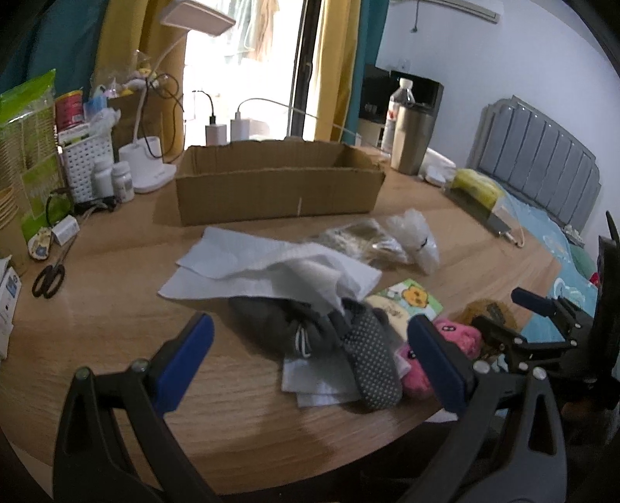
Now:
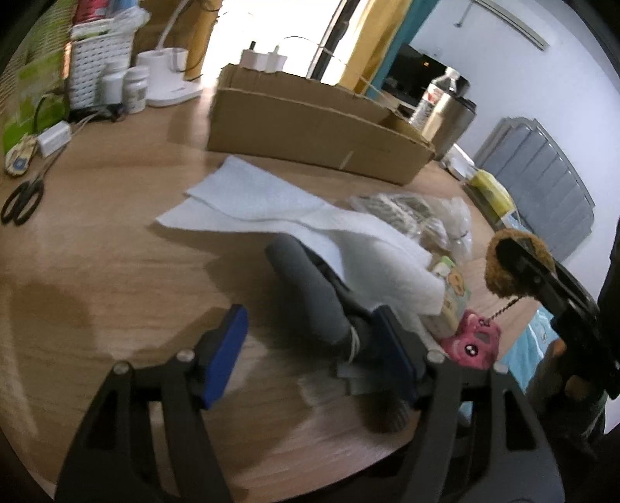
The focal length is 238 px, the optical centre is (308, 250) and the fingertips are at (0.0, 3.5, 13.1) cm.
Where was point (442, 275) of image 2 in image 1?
[395, 291]
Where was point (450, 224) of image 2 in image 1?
[405, 238]
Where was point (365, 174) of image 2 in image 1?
[324, 213]
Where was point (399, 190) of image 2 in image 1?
[359, 219]
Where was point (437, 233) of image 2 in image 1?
[391, 250]
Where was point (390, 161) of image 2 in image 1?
[343, 195]
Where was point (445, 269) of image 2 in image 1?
[401, 286]
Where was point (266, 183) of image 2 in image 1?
[236, 243]
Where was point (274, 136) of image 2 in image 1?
[231, 204]
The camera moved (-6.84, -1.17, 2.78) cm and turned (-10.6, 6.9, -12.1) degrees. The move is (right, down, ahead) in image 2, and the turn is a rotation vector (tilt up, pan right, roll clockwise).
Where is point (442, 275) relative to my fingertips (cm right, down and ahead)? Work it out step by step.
Same point in image 1: (395, 291)
Lens distortion: too large to triangulate
Depth by eye ≈ 16.9 cm
Right of the camera ≈ 10.7 cm
Down from the camera ≈ 2.0 cm
Offset = (right, down, depth) − fingertips = (10.7, 2.0, 16.9) − (0.0, 3.5, 13.1) = (10.7, -1.5, 3.8) cm
Between the fingers? no
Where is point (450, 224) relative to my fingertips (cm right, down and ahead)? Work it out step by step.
Same point in image 1: (405, 238)
Lens distortion: too large to triangulate
Depth by eye ≈ 21.1 cm
Right of the camera ≈ 14.5 cm
Down from the camera ≈ -2.6 cm
Offset = (right, down, depth) − fingertips = (14.5, -2.6, 21.1) − (0.0, 3.5, 13.1) = (14.5, -6.1, 8.0) cm
Between the fingers? no
